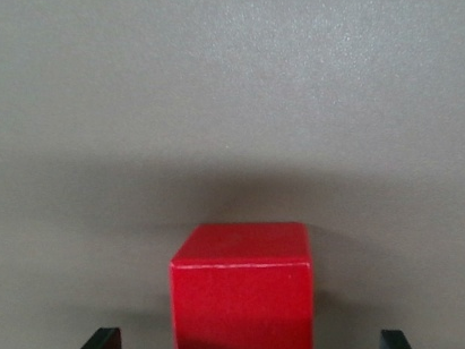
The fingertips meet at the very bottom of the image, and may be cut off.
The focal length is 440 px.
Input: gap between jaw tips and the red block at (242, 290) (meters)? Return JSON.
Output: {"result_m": 0.031}
